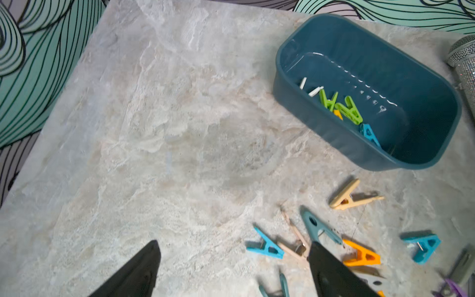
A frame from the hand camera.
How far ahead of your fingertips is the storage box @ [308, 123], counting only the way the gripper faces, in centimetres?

Depth-wise, along the approach, the storage box @ [308, 123] lies in front of the fingers by 19.6 cm.

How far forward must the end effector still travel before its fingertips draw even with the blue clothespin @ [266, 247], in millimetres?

In the gripper's forward direction, the gap from the tips to the blue clothespin @ [266, 247] measures 77 mm.

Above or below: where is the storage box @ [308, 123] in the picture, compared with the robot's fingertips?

In the picture, the storage box @ [308, 123] is above the robot's fingertips.

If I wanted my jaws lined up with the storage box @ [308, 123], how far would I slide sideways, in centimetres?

To be in line with the storage box @ [308, 123], the fingertips should slide 11.9 cm to the right.

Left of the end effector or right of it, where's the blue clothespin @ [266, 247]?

In this image, the blue clothespin @ [266, 247] sits on the gripper's right.

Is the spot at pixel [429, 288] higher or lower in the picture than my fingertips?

In the picture, the spot at pixel [429, 288] appears lower than the fingertips.

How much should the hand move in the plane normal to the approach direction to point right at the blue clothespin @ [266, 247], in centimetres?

In gripper coordinates, pointing the fingers straight at the blue clothespin @ [266, 247] calls for a shift of 4.1 cm to the right and 11.4 cm down.

